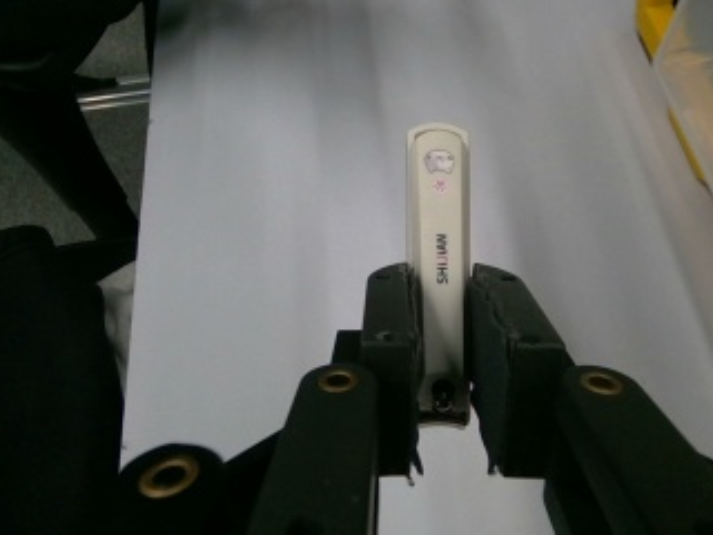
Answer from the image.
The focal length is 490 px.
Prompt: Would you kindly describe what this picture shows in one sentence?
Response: A black two-jawed gripper holds a pale nail clipper above a whitish table, with a yellow-edged container at the upper right and dark shapes on the left.

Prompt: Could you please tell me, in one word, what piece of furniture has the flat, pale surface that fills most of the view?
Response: Table

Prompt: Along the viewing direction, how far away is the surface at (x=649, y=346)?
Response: 23.0 cm

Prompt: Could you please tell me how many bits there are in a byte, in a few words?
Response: Eight bits

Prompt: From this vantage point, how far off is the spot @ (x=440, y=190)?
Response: 9.2 cm

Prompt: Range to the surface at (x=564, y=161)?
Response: 27.7 cm

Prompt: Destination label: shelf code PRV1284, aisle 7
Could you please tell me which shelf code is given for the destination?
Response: The shelf code given is PRV1284.

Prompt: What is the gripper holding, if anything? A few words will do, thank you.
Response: A cream-coloured nail clipper

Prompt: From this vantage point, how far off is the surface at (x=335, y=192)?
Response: 28.9 cm

